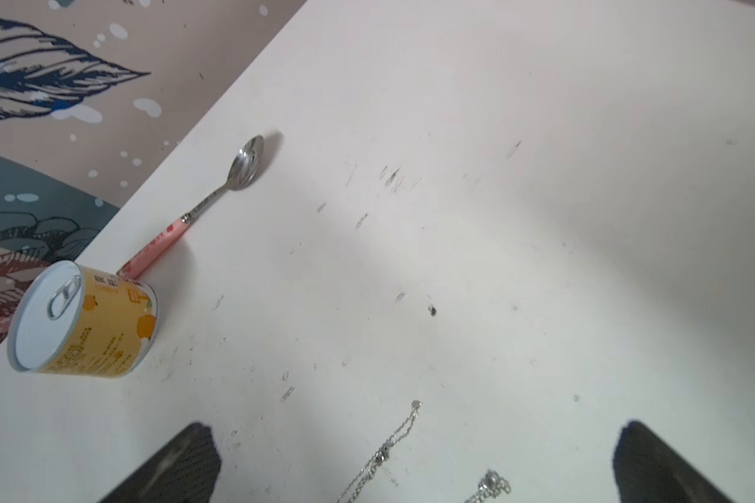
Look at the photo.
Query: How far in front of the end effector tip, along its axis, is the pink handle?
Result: 23.7 centimeters
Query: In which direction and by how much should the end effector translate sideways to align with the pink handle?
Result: left 24.6 centimeters
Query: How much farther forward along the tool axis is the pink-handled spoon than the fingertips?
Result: 26.9 centimeters
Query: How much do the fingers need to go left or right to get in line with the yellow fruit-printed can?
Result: left 23.5 centimeters
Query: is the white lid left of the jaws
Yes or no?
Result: yes
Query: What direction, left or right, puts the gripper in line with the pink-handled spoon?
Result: left
